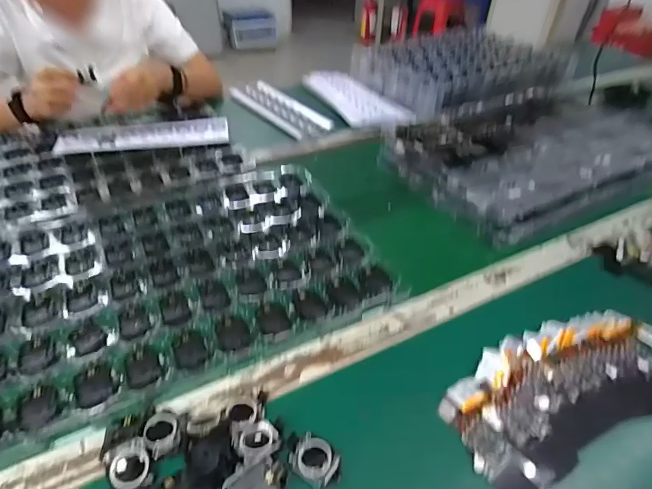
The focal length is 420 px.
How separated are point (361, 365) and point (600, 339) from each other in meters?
0.277

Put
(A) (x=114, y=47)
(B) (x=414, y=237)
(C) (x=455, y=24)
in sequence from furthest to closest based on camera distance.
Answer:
(C) (x=455, y=24) > (A) (x=114, y=47) > (B) (x=414, y=237)

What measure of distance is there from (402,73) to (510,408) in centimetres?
81.2

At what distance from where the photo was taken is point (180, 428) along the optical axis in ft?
1.236

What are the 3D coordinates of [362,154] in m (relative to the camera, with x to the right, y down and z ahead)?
(0.071, -0.172, 0.808)

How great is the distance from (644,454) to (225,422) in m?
0.402

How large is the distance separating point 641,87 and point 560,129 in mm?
589

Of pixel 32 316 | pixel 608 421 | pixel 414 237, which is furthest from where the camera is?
pixel 414 237

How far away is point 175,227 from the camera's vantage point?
23.71 inches

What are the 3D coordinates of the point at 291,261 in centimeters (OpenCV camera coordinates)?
(-4.4, 2.2, 55.0)

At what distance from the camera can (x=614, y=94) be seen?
3.902ft

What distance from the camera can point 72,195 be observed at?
0.636 meters

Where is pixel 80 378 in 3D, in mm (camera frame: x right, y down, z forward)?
(-240, 131, 412)

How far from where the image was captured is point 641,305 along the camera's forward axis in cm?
52.9

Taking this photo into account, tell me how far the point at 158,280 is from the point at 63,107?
0.449m

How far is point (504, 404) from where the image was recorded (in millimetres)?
408

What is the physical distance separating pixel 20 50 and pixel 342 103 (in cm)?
66.4

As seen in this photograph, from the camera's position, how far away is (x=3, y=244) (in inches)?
21.78

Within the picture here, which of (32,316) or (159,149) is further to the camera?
(159,149)

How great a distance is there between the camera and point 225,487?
0.334 meters

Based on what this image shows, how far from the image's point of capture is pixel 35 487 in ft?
1.134

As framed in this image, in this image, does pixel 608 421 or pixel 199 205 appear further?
pixel 199 205
